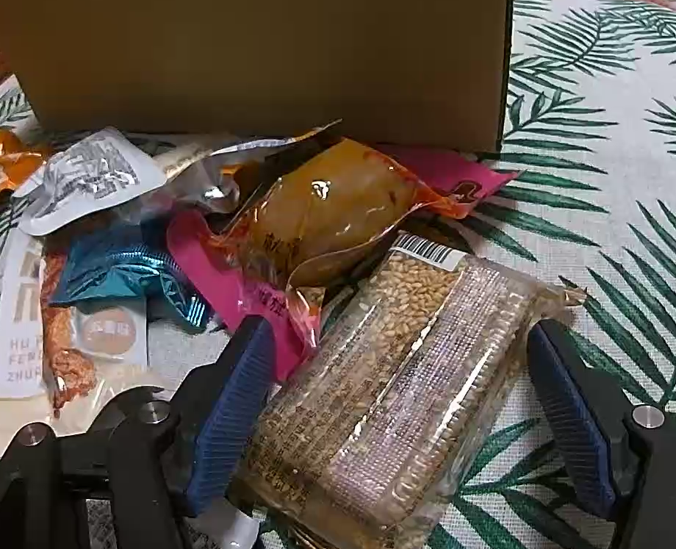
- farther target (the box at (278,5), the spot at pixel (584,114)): spot at pixel (584,114)
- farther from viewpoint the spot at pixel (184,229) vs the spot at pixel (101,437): spot at pixel (184,229)
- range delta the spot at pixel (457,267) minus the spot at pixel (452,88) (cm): -3.6
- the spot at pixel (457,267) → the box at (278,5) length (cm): 11.5
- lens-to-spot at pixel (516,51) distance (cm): 22.7
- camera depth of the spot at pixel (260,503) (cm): 10.6
